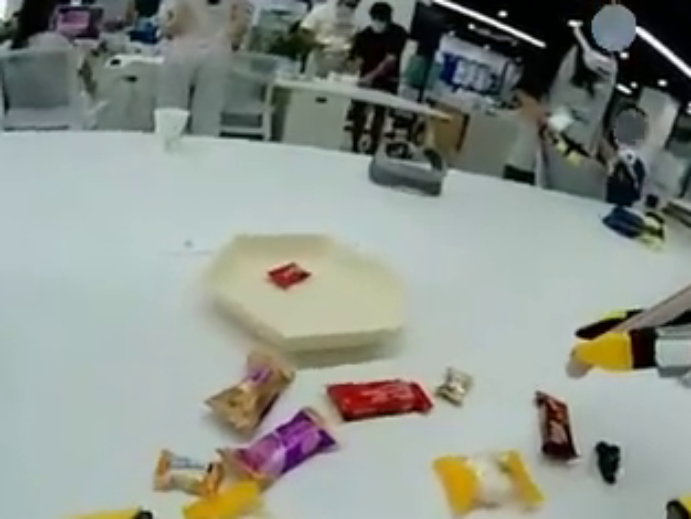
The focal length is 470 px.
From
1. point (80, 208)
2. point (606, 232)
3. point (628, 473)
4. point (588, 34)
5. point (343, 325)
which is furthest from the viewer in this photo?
point (588, 34)

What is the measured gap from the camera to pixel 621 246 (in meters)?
1.073

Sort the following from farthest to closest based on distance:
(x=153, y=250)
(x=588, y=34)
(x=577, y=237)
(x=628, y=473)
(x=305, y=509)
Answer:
(x=588, y=34) > (x=577, y=237) > (x=153, y=250) > (x=628, y=473) > (x=305, y=509)

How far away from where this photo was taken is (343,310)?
0.485 m

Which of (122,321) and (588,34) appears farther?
(588,34)

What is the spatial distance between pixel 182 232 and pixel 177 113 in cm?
41.6

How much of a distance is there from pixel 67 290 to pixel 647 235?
1.495 meters

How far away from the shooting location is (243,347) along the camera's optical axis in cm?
39.9

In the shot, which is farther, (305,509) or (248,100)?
(248,100)

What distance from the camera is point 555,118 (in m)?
1.494

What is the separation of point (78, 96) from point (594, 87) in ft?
7.182

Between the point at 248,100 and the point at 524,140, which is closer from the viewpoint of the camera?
the point at 524,140

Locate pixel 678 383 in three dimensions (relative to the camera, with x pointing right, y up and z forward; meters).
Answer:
(0.442, -0.161, 0.493)

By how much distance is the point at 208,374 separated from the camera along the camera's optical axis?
14.09 inches

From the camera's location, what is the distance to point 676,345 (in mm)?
271

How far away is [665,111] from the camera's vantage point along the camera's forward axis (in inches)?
183.98

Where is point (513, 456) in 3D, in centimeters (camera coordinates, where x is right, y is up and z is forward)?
(12.8, -15.2, 32.3)

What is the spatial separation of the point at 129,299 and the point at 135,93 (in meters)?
2.348

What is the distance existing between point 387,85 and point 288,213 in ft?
11.537

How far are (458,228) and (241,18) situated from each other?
1962mm

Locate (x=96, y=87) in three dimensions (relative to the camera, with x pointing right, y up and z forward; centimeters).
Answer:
(-140.9, 96.8, 222.0)

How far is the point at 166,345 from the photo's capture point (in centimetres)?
37.7

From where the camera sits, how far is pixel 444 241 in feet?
2.493
